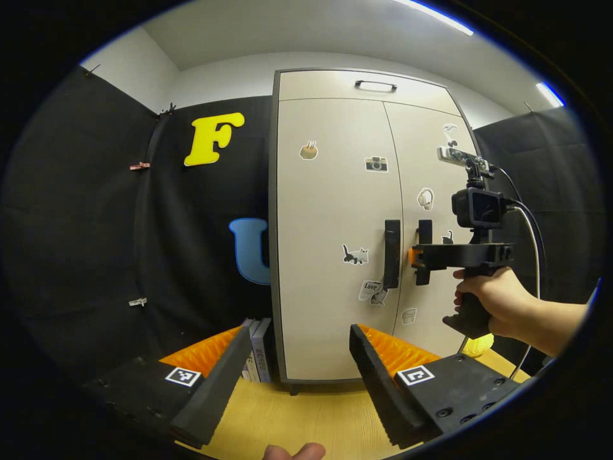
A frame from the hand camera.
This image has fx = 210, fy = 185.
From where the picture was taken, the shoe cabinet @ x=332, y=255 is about 15.5 inches away.
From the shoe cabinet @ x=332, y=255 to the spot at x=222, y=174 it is 25.6 inches.
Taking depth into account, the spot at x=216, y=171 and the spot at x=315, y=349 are 32.2 inches apart.
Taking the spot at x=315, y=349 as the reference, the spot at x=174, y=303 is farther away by 13.6 inches.
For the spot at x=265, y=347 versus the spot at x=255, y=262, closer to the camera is the spot at x=265, y=347.
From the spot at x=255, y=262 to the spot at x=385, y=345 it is 28.8 inches.
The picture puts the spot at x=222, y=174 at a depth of 30.8 inches.
